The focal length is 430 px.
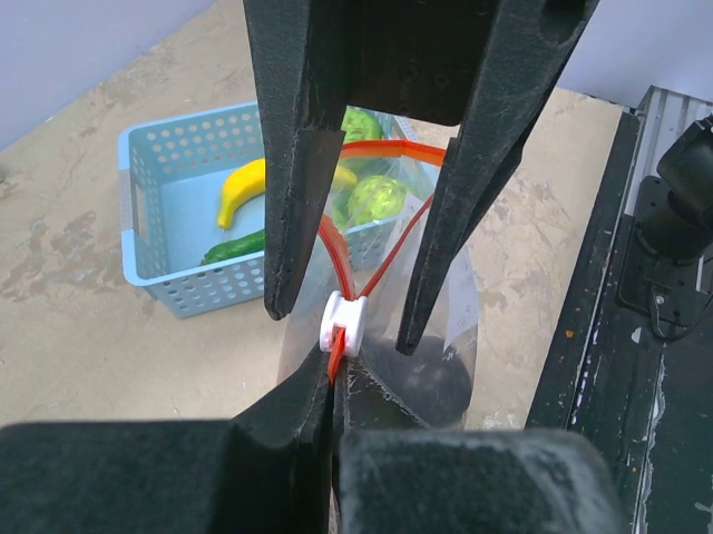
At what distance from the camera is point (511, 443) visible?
34mm

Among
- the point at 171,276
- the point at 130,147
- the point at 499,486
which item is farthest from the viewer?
the point at 130,147

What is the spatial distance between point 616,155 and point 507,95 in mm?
578

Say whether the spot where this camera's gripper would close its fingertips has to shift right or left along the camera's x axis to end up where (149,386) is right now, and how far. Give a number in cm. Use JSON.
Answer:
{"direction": "left", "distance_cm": 18.5}

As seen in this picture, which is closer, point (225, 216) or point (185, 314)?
point (185, 314)

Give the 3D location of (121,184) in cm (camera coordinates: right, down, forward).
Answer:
(-23.0, -8.3, 41.2)

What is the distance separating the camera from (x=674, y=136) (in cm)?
57.7

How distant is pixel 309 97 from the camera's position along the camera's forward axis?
9.4cm

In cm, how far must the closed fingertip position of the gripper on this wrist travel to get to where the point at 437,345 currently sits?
8.8

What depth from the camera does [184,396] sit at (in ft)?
1.270

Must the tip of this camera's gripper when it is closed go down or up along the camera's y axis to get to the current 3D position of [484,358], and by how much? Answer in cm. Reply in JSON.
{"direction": "down", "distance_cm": 5.9}

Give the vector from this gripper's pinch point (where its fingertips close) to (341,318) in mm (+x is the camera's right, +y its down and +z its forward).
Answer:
(3, -12, -30)

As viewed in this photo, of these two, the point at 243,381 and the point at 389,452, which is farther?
the point at 243,381

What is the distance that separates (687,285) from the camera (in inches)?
17.50

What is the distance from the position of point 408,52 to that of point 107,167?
0.539 meters

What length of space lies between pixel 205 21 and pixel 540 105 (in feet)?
2.666

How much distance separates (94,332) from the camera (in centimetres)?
41.9

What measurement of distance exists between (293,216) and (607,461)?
0.377 m

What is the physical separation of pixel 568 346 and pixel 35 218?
0.599 metres

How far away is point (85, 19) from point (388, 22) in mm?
675

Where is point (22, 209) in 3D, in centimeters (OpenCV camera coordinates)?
(-39.9, -7.2, 50.3)

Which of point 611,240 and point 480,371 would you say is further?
point 611,240

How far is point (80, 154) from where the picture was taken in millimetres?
555

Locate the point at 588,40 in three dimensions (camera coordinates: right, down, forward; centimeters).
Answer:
(32.5, -33.1, 61.4)

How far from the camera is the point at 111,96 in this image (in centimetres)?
62.1

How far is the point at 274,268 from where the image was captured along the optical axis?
0.107m

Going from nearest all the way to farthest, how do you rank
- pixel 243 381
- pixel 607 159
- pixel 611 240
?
pixel 243 381, pixel 611 240, pixel 607 159
